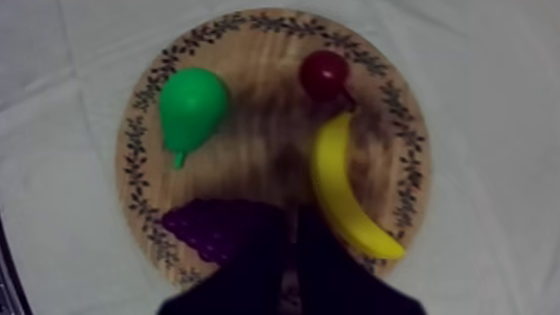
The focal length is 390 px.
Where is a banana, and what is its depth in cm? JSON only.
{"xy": [345, 194], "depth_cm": 32.9}
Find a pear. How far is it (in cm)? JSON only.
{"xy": [192, 105], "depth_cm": 31.5}
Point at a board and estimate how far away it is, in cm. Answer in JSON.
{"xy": [259, 120], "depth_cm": 37.0}
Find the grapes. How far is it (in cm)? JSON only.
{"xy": [211, 226], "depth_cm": 30.3}
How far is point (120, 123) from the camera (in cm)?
35.5
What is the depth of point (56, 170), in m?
0.339
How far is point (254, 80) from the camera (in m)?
0.377
